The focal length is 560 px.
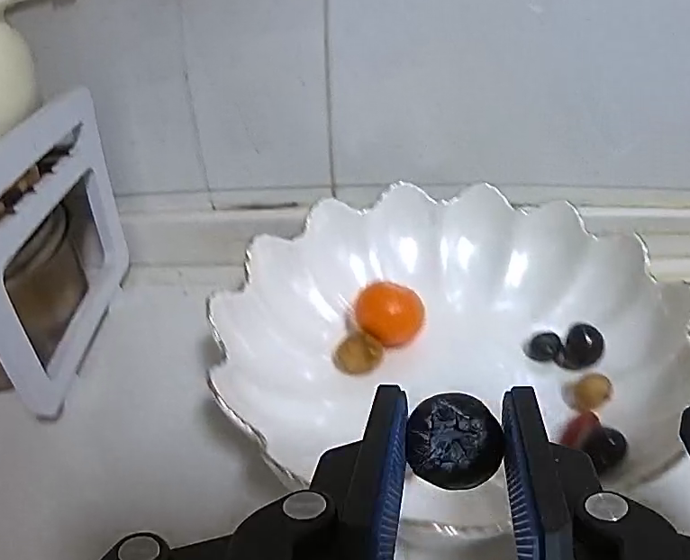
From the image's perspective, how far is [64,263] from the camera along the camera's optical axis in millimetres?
371

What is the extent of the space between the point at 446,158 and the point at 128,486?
0.323 meters

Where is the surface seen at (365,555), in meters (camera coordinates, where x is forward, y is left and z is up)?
(0.072, -0.001, -0.039)

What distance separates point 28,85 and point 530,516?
393 millimetres

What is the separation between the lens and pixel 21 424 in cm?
33.0

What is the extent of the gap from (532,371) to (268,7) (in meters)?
0.307

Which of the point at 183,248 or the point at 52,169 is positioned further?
the point at 183,248

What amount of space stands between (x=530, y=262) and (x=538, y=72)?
143mm

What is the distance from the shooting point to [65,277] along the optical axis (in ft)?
1.224

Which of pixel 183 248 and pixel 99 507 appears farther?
pixel 183 248

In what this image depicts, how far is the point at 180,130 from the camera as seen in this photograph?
1.368 ft

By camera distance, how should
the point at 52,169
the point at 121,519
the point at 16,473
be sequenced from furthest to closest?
the point at 52,169 > the point at 16,473 > the point at 121,519

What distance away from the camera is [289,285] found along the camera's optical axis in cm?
35.7

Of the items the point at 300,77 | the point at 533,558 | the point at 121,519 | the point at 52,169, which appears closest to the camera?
the point at 533,558

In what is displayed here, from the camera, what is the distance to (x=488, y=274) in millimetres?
398

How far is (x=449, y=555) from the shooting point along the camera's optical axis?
0.247 metres

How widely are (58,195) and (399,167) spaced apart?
0.842 ft

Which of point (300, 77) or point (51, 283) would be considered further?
point (300, 77)

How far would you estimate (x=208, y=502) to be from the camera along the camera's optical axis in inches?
11.12

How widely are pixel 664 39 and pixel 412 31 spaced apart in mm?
193

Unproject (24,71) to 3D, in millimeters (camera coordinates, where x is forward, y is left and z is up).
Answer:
(319, 230, 137)

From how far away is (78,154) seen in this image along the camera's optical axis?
365 mm

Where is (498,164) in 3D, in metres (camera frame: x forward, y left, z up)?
(0.416, -0.119, 0.091)
